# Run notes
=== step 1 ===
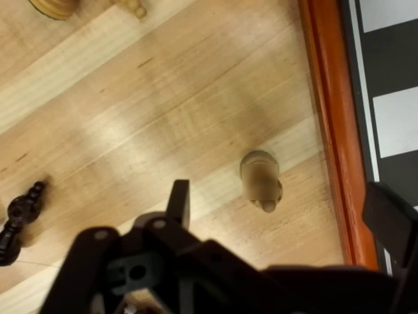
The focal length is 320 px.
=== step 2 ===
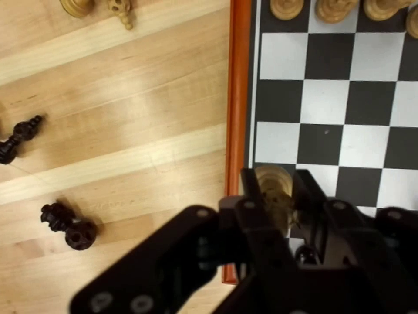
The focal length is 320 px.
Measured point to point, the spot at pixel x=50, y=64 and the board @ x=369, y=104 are three hundred twenty-five millimetres apart.
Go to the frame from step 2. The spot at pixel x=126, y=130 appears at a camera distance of three hundred fifty millimetres.
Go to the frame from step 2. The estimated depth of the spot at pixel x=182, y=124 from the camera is three hundred thirty-seven millimetres.
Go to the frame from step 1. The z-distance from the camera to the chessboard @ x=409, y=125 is one hundred ninety-eight millimetres.
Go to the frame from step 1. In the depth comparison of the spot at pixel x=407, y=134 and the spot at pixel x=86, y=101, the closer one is the spot at pixel x=407, y=134.
